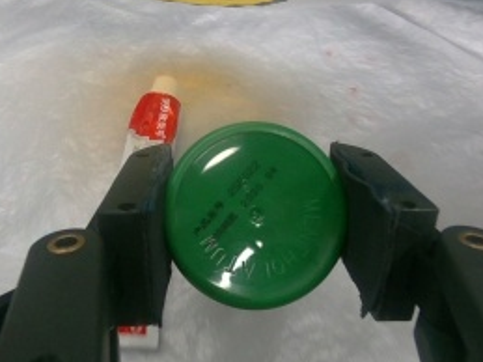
* **the round green lid at pixel (256, 211) est. width:** 3.7 cm
* **camera range to the round green lid at pixel (256, 211):** 8.2 cm
